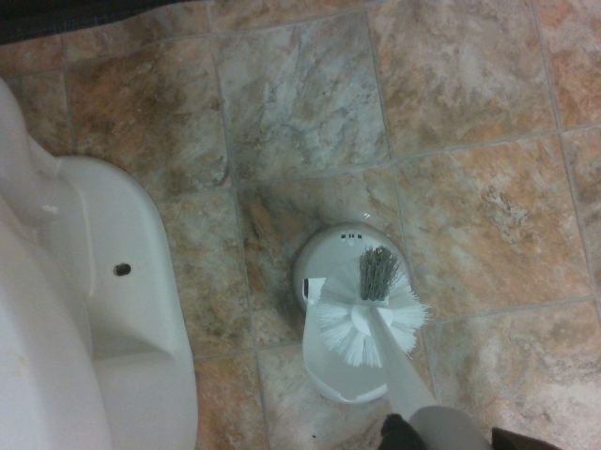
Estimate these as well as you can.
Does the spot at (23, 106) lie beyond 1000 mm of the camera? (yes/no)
No.

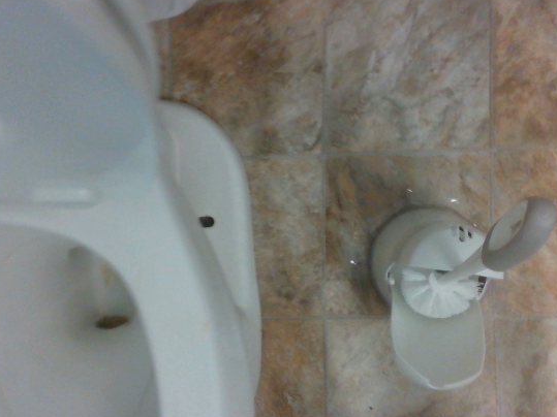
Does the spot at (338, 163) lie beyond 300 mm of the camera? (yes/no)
Yes.

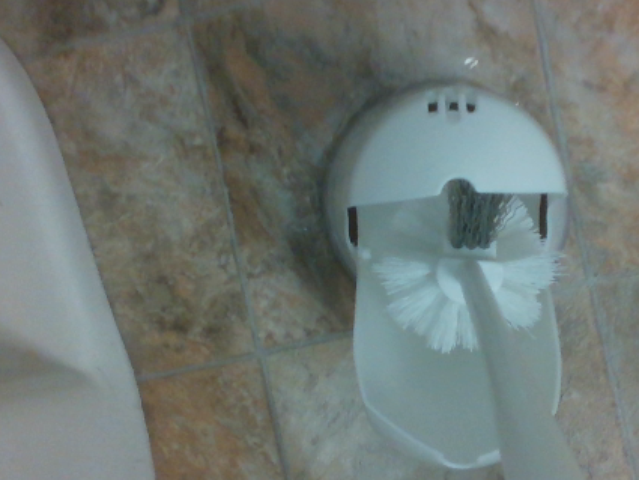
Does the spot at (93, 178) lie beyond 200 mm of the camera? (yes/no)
Yes.

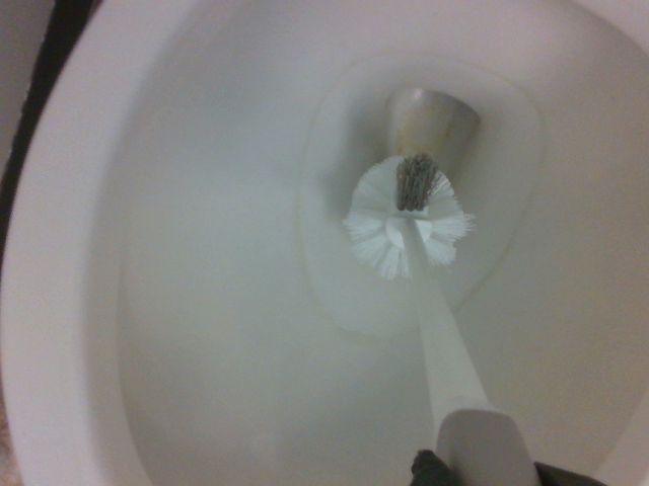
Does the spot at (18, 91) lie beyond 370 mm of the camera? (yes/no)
Yes.

